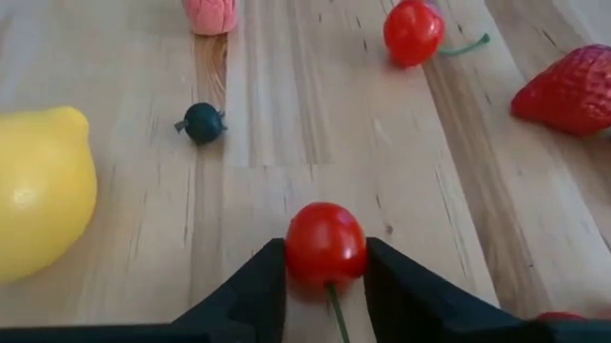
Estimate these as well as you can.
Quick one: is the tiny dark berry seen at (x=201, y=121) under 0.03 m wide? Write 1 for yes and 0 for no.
1
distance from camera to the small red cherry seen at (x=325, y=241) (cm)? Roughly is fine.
10 cm
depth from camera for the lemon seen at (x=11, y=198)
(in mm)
87 mm
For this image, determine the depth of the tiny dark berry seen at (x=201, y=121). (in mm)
127 mm
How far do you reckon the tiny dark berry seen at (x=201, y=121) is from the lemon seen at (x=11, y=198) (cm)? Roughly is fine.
6 cm
